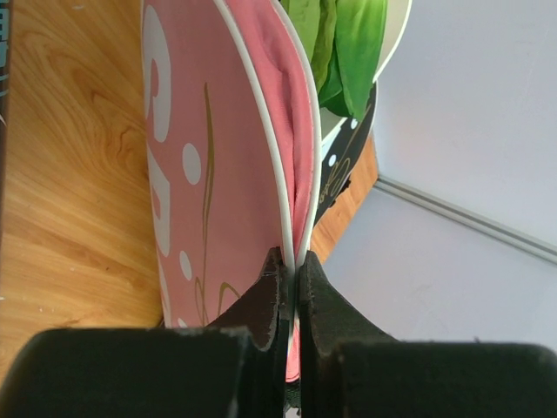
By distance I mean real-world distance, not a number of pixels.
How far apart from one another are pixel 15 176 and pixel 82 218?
2.53 inches

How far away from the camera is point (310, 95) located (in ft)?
0.44

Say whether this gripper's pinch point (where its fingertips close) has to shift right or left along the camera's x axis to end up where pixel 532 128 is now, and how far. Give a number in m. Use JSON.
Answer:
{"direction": "right", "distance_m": 0.367}

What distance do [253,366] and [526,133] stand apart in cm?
64.6

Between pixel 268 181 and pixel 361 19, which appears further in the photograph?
pixel 361 19

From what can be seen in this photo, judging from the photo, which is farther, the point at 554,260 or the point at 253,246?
the point at 554,260

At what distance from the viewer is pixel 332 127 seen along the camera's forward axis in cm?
43.7

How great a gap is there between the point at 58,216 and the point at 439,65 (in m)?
0.52

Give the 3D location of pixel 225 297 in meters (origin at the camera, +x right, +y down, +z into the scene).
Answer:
(-0.028, 0.048, 0.206)

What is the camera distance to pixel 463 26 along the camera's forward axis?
46.4 centimetres

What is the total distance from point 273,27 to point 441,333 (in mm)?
788

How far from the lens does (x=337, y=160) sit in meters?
0.59

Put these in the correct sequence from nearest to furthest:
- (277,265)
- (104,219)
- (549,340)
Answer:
(277,265) → (104,219) → (549,340)

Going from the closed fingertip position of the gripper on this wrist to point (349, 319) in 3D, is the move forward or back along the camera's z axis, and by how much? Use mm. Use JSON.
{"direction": "back", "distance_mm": 68}

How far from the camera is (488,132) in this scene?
0.59 m

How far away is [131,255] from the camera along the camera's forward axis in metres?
0.38

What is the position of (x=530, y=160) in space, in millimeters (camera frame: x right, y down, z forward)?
(411, -79, 588)

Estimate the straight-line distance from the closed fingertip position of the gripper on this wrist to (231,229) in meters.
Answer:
0.04

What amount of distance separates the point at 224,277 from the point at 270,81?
10.9 centimetres

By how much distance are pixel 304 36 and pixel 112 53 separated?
0.525ft

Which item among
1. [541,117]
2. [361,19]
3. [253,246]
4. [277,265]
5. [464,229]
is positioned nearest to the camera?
[277,265]

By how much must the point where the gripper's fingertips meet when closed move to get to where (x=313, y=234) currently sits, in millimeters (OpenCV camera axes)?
(62, 31, 577)

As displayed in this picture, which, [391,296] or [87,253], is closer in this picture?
[87,253]

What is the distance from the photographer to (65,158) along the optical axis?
0.29 metres

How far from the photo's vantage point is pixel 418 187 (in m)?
0.88

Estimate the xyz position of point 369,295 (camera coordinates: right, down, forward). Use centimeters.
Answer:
(20.7, 19.7, 84.2)

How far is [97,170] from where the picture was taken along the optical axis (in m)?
0.31
